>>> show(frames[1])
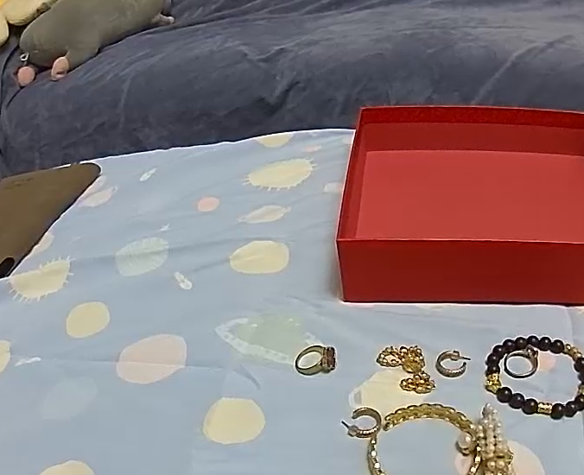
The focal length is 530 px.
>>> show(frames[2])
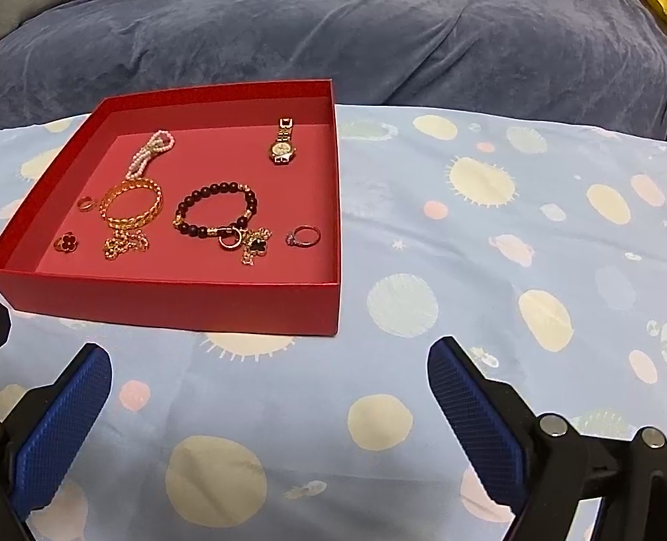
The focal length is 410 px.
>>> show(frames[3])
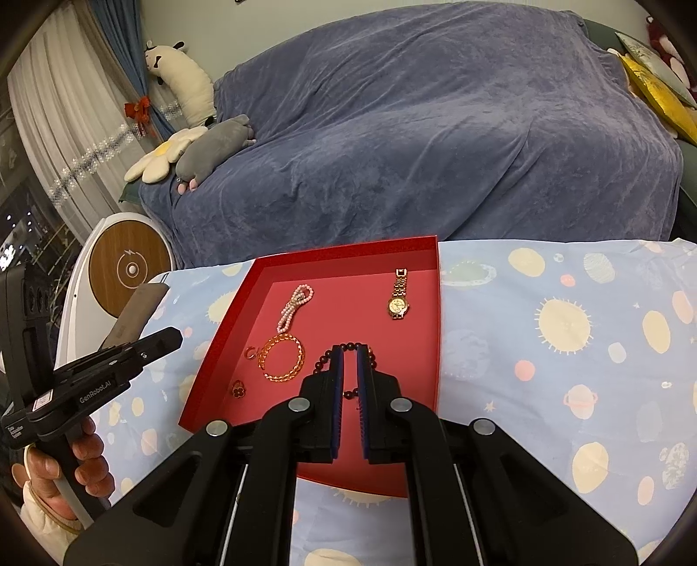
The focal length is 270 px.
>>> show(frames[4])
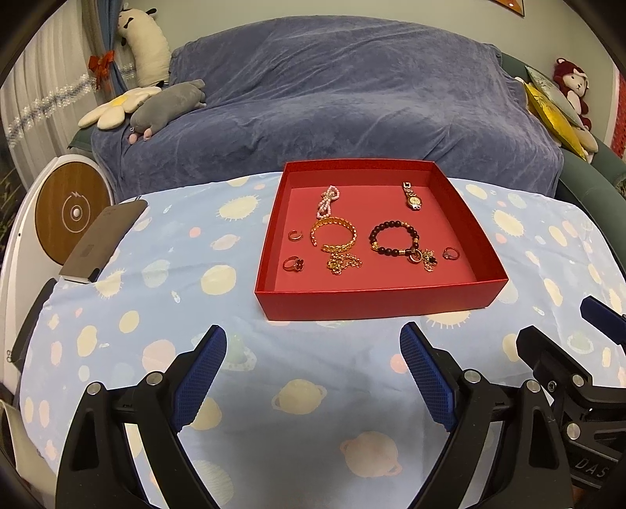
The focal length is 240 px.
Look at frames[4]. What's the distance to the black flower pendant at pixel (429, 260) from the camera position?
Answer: approximately 0.262 metres
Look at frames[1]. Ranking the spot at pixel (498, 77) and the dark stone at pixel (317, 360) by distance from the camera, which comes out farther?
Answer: the spot at pixel (498, 77)
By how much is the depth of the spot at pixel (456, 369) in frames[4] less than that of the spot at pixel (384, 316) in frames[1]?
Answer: 0.262 metres
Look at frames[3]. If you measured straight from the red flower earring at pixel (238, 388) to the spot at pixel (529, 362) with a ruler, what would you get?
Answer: approximately 0.304 metres
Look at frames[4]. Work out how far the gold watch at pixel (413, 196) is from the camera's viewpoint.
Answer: approximately 0.336 metres
